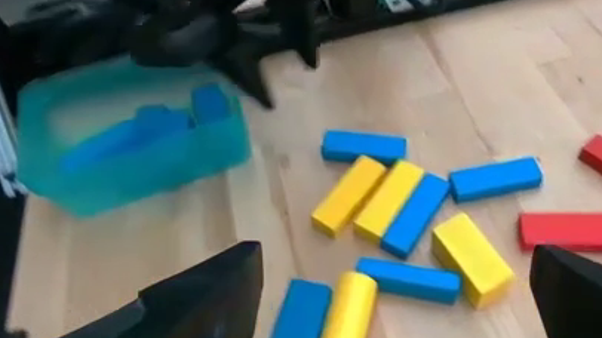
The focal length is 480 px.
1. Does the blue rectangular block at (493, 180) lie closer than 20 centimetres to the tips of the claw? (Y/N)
N
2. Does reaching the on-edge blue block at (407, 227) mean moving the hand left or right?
Right
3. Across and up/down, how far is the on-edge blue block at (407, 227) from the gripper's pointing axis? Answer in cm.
Right: 3 centimetres; down: 12 centimetres
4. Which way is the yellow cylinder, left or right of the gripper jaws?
Left
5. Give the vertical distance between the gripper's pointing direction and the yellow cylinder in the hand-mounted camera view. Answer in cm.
Down: 14 centimetres
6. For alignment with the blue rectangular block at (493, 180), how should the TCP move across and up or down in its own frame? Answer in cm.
Right: 10 centimetres; down: 9 centimetres
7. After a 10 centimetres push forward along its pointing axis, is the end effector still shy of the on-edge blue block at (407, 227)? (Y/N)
Y
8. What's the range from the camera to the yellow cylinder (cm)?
34 centimetres
